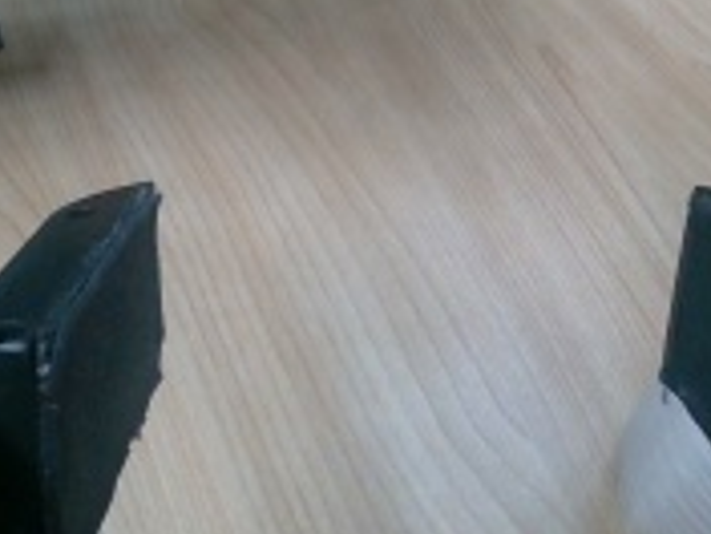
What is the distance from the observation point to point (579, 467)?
0.254 meters

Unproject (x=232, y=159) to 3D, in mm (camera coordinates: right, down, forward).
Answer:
(-45, -39, 314)

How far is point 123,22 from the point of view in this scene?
0.354 m

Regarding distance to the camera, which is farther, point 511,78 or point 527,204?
point 511,78

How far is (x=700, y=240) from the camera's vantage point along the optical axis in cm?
10.0

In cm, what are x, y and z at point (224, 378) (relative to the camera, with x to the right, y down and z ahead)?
(-3.9, 3.3, 26.3)

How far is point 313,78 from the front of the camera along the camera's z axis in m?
0.342

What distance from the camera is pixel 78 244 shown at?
3.40 inches

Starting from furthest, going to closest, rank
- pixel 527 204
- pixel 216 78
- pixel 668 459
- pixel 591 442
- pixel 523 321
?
pixel 216 78
pixel 527 204
pixel 523 321
pixel 591 442
pixel 668 459

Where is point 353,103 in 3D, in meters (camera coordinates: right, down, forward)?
(-0.001, -0.063, 0.335)

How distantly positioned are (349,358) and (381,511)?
0.157 feet

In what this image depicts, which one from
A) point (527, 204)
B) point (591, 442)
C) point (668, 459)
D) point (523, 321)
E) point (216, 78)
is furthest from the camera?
point (216, 78)

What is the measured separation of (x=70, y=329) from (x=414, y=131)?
0.265m

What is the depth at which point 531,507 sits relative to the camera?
0.246 m

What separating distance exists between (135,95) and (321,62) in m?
0.074

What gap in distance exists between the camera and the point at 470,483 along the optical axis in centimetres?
24.9

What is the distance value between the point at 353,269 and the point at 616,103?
13.3cm

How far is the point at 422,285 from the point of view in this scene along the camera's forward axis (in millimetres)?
287

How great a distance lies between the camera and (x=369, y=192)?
1.014 ft

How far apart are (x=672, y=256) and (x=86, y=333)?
0.259 m

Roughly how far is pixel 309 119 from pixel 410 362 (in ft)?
0.354

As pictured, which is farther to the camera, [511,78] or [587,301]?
[511,78]

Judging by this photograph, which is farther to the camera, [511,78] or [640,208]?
[511,78]
